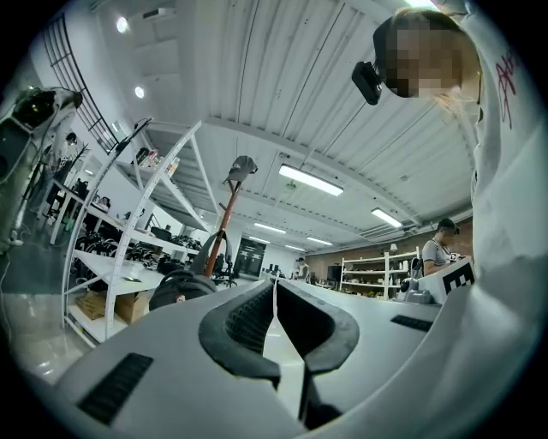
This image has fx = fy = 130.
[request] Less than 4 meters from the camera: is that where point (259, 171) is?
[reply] yes
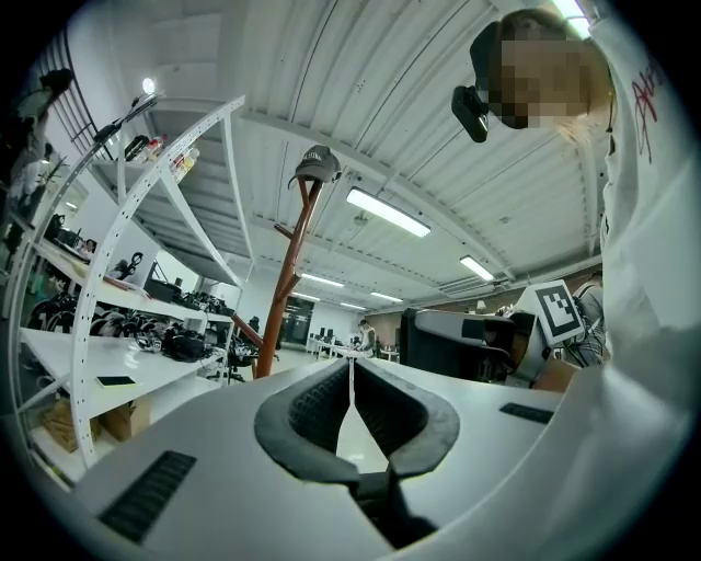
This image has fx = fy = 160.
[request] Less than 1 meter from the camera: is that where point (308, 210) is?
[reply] yes
